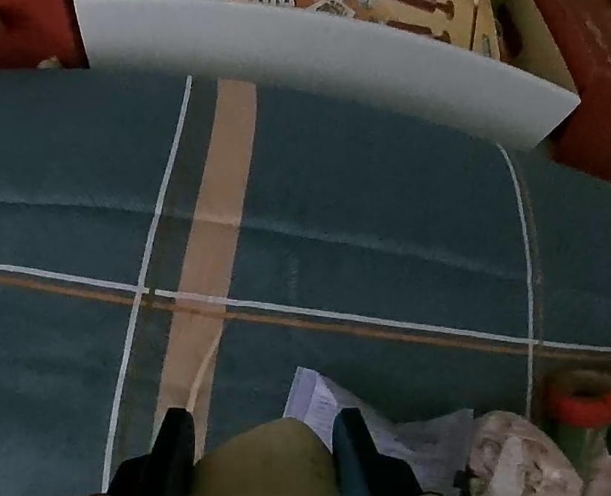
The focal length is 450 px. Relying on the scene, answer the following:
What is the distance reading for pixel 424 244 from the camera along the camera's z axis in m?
0.268

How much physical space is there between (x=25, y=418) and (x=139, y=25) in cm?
26.7

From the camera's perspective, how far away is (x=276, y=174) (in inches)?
10.44

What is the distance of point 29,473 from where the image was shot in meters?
0.168

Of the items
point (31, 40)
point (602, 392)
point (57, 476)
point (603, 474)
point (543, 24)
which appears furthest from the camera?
point (543, 24)

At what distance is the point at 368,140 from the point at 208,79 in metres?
0.114

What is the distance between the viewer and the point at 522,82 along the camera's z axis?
12.46 inches

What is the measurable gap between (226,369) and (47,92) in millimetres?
220

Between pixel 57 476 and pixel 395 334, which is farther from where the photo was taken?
pixel 395 334

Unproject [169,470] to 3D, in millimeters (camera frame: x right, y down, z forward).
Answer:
(-28, 46, 83)

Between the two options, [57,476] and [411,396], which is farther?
[411,396]

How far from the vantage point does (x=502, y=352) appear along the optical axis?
0.825 feet

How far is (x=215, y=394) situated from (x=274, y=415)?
0.031 metres

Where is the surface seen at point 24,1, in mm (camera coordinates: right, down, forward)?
(-198, -193, 252)

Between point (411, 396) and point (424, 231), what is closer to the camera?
point (411, 396)

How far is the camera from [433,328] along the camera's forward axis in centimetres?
24.7

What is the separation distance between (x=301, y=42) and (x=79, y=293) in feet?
0.730

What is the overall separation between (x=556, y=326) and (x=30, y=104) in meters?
0.381

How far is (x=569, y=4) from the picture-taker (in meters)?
0.403

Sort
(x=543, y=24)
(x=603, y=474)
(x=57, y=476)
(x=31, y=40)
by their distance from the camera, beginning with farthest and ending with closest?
(x=543, y=24)
(x=31, y=40)
(x=603, y=474)
(x=57, y=476)

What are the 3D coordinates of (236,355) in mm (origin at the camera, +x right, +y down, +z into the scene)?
(-34, 53, 217)

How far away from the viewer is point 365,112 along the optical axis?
305 mm

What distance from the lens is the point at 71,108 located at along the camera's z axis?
256 millimetres
